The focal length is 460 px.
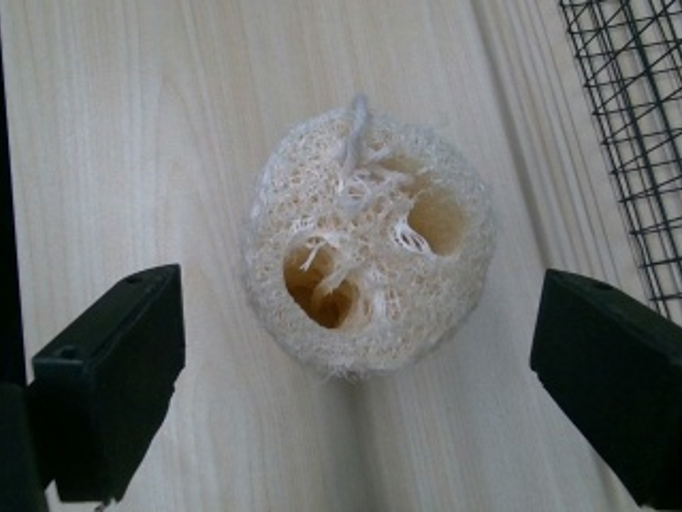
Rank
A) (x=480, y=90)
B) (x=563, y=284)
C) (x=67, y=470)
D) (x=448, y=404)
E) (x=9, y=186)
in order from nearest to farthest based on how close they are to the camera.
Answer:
(x=67, y=470), (x=563, y=284), (x=448, y=404), (x=480, y=90), (x=9, y=186)

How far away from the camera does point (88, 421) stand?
0.06 metres

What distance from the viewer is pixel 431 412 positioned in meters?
0.18

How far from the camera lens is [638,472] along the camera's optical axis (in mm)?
72

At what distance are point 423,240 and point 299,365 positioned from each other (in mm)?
88

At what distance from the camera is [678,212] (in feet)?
0.65

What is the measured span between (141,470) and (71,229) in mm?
98

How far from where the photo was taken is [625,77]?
20.6 cm

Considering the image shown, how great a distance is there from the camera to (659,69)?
0.683 ft

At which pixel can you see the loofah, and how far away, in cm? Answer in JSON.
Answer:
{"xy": [367, 257], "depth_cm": 10.7}

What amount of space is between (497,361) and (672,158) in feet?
0.37

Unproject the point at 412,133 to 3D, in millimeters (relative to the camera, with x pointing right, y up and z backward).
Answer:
(16, 28, -106)

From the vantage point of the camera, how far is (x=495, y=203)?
19.3 cm

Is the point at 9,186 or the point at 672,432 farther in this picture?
the point at 9,186

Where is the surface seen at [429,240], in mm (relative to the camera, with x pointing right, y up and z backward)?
(21, 4, -114)

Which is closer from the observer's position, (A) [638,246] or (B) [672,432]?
(B) [672,432]

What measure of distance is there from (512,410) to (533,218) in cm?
7.6

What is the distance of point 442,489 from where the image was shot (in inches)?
6.81
